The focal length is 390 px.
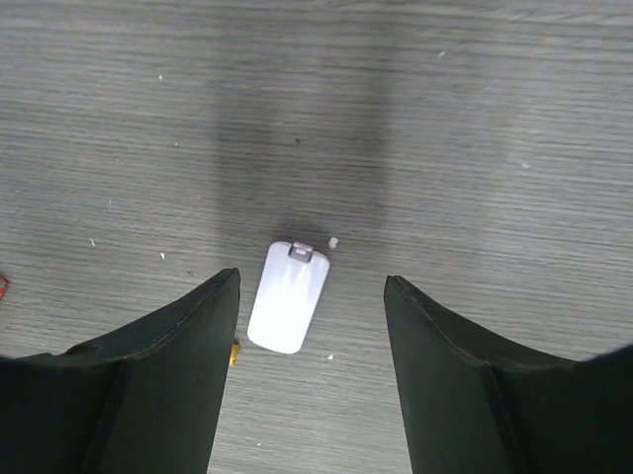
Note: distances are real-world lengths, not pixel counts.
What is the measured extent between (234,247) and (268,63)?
7.8 cm

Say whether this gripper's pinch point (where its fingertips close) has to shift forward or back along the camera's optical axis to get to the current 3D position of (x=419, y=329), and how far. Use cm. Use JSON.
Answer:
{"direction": "back", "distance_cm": 4.9}

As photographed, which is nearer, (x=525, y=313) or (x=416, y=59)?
(x=416, y=59)

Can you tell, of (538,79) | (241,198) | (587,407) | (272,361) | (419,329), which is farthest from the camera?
(272,361)

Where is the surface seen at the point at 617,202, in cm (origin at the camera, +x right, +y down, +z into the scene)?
(11.7, -1.3, 14.9)

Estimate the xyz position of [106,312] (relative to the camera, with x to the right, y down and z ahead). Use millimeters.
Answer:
(-108, 39, 196)

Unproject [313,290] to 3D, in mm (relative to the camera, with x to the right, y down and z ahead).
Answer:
(-2, 24, 172)

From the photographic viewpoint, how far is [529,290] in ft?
0.547

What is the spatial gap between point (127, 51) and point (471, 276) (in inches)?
6.55

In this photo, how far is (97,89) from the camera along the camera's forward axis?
154 millimetres

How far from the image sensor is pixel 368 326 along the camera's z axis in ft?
0.599

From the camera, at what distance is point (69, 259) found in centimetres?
18.6

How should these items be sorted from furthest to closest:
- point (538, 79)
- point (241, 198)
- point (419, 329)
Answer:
point (241, 198), point (538, 79), point (419, 329)

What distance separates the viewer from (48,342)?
0.683ft

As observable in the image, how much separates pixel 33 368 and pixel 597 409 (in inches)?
2.49

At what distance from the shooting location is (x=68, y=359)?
0.063 meters

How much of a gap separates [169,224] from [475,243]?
0.437ft

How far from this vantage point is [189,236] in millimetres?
175

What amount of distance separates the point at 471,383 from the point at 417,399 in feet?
0.126

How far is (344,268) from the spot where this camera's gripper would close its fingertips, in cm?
2.7

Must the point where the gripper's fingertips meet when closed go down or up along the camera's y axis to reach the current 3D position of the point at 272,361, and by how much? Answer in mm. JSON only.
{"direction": "down", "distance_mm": 46}

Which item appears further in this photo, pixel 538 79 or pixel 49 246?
pixel 49 246

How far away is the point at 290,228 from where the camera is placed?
0.551 feet

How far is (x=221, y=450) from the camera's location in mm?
226

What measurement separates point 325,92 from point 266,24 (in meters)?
0.032

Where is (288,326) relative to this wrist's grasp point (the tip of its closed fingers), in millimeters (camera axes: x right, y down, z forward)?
(-11, 25, 34)
